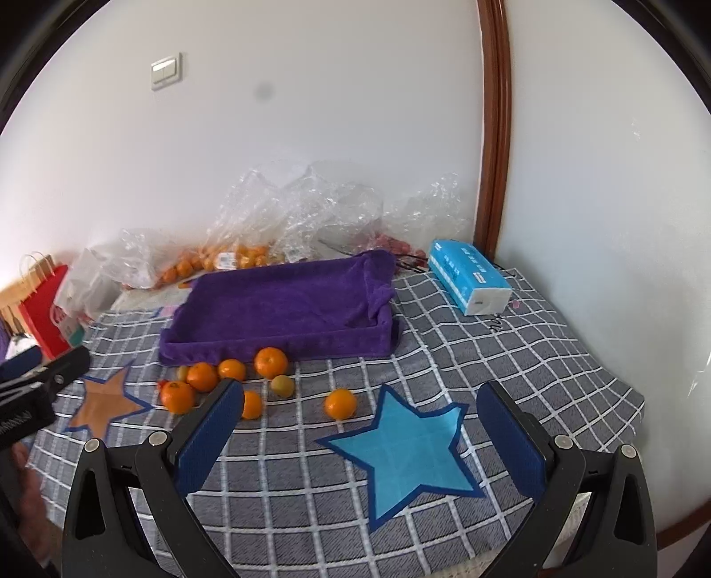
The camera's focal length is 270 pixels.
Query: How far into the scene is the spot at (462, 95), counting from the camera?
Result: 0.50 m
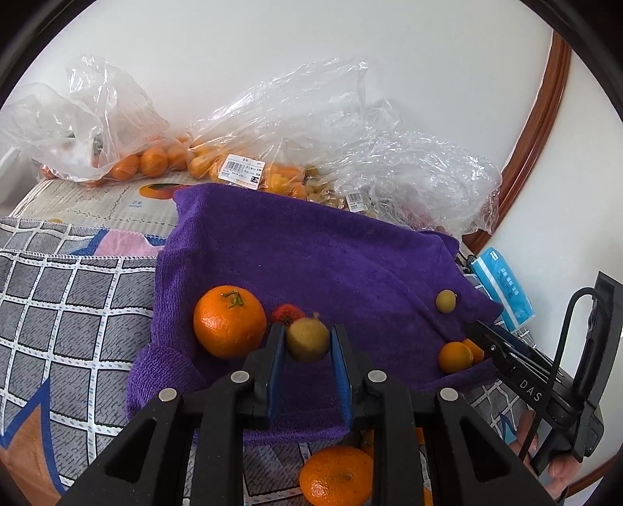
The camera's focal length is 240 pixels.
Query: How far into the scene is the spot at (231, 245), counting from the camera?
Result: 0.20 m
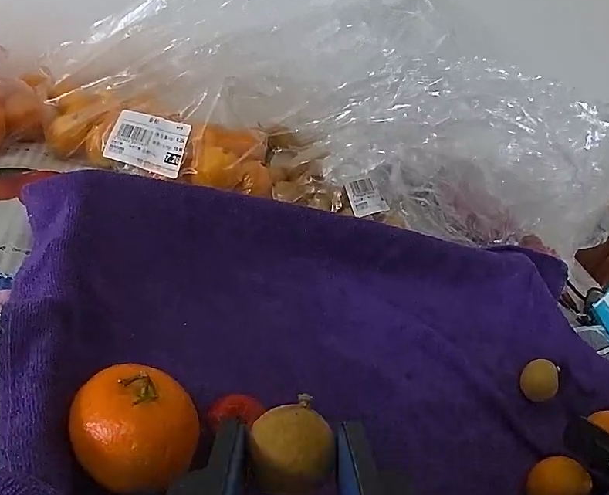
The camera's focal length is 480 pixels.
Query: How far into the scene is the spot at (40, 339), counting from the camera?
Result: 0.13 m
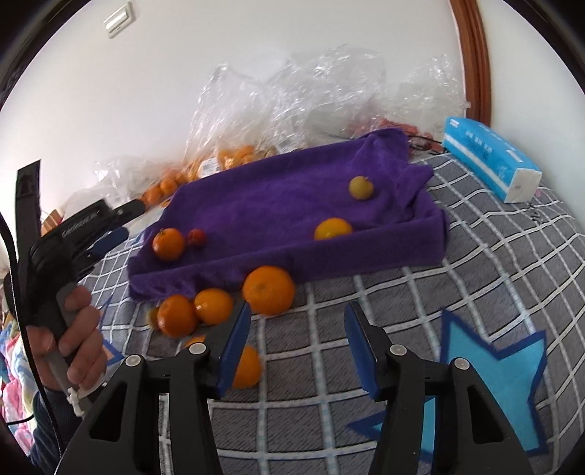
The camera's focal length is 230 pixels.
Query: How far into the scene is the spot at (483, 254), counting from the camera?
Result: 0.15 m
